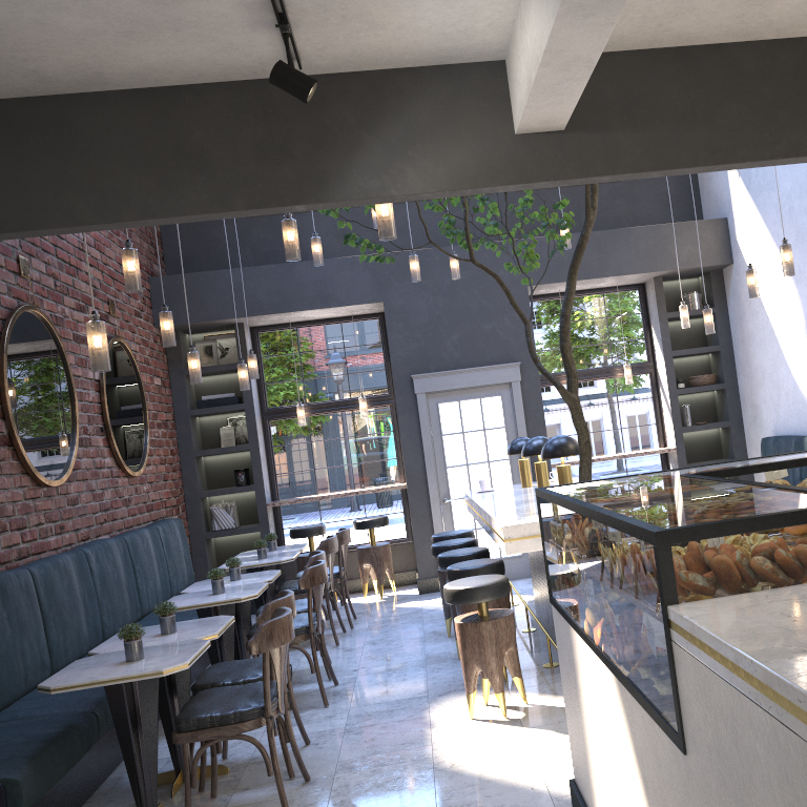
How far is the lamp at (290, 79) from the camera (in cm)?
310.9
